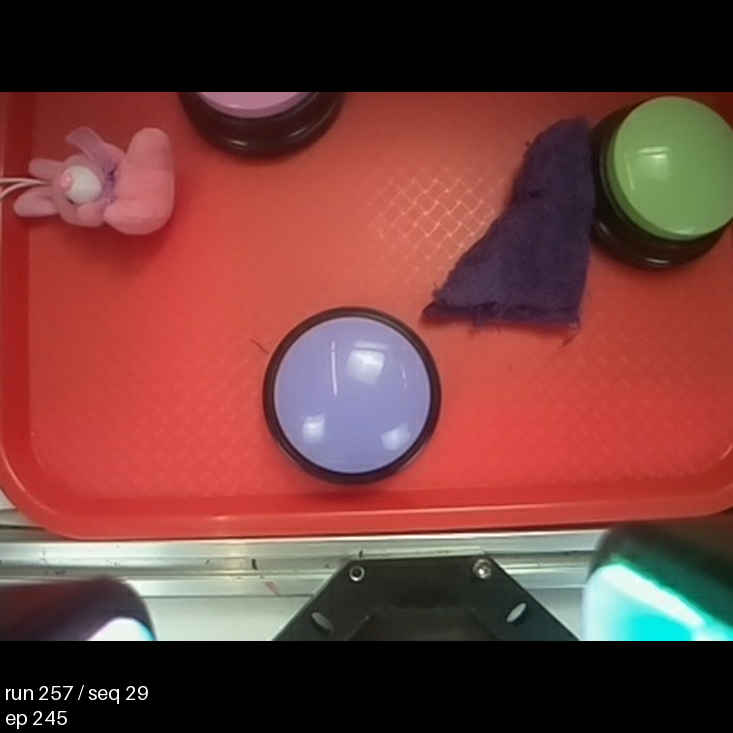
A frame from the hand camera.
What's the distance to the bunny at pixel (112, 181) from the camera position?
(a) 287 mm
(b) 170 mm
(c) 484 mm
(a) 287 mm
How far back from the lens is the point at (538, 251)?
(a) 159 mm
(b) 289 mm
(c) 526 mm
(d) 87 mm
(b) 289 mm
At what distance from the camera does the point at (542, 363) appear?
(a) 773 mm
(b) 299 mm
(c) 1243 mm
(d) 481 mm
(b) 299 mm
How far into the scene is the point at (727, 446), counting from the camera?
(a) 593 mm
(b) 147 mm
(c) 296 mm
(c) 296 mm
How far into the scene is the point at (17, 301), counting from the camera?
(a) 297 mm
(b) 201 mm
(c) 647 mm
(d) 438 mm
(a) 297 mm
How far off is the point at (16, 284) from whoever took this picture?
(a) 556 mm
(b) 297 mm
(b) 297 mm
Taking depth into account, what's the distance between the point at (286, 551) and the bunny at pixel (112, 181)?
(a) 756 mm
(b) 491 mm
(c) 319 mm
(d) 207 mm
(d) 207 mm
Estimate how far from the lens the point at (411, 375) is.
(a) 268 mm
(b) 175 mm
(a) 268 mm
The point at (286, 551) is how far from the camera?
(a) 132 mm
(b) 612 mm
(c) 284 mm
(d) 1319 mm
(c) 284 mm
